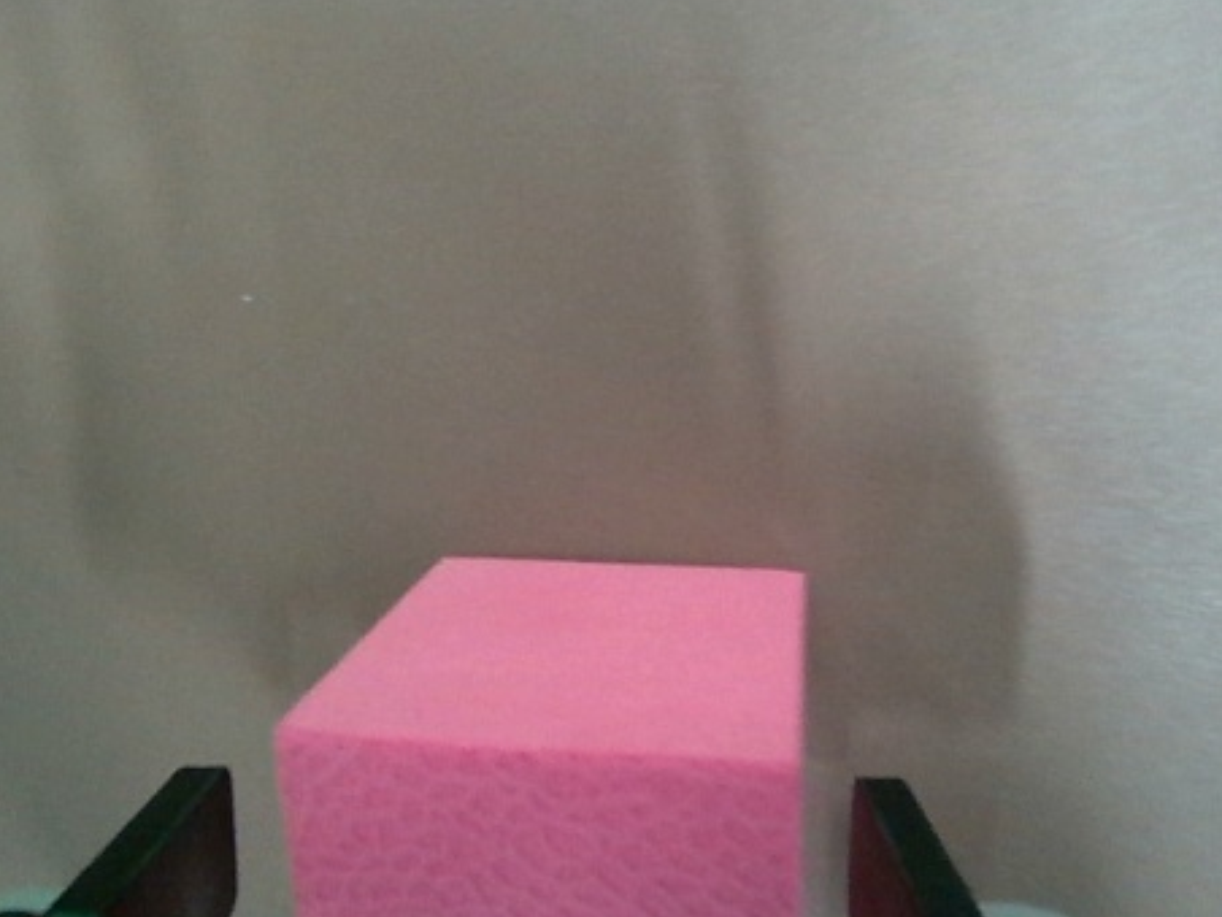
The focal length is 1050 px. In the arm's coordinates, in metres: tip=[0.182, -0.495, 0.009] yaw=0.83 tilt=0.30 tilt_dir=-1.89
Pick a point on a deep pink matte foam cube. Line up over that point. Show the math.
Deep pink matte foam cube: pixel (539, 785)
Where the gripper would land: (545, 829)
Offset right in the picture ≈ 0.016 m
Offset up in the picture ≈ 0.033 m
Picture right, in the arm's axes = (cos(yaw), sin(yaw)) = (cos(0.83), sin(0.83)) = (0.675, 0.738)
Picture up, in the arm's axes = (-sin(yaw), cos(yaw)) = (-0.738, 0.675)
Move = offset right * picture right + offset up * picture up = 0.016 * (0.675, 0.738) + 0.033 * (-0.738, 0.675) = (-0.014, 0.034) m
Target = tip + move = (0.182, -0.495) + (-0.014, 0.034) = (0.168, -0.461) m
Distance to move = sqrt((-0.014)^2 + 0.034^2) = 0.037 m
Lined up before moving (within 0.02 m)? 0.037 >= 0.02, so no
